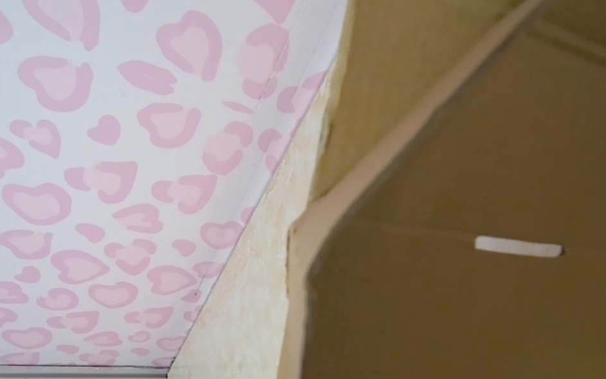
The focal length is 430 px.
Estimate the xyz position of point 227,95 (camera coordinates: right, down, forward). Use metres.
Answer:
(-0.082, -0.090, 0.472)

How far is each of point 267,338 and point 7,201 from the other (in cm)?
34.2

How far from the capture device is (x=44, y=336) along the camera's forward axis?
0.675 meters

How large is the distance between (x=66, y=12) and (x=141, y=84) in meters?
0.084

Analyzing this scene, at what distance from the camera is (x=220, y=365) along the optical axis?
1.813ft

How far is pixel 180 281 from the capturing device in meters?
0.659

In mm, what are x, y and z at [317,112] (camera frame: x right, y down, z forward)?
(13, -68, 445)

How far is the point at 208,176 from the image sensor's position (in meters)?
0.536

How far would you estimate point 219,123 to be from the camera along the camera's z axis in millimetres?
492

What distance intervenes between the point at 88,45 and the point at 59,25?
0.025 m

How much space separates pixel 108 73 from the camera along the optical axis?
1.405 ft

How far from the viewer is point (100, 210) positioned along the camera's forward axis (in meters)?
0.533

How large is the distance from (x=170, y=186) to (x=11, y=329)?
1.254ft

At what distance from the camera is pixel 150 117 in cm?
46.8

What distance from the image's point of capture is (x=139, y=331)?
72.4 cm

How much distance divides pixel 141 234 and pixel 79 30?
0.261 meters

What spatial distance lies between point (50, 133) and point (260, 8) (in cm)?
25.0

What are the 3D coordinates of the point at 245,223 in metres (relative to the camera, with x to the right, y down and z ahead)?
(-0.083, 0.048, 0.604)
